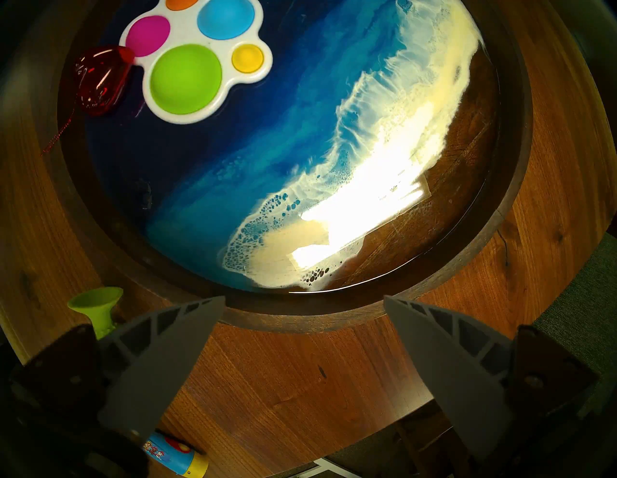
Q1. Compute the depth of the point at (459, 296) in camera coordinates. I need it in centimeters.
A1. That's 24.6 cm.

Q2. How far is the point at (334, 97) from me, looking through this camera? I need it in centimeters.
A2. Approximately 18.6 cm.

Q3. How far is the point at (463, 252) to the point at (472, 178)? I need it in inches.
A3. About 3.2 in, straight-line.

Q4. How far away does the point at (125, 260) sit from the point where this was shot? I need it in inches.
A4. It's roughly 6.1 in from the lens.

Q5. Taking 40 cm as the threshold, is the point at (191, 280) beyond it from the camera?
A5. no

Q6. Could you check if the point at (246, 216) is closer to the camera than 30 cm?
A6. yes

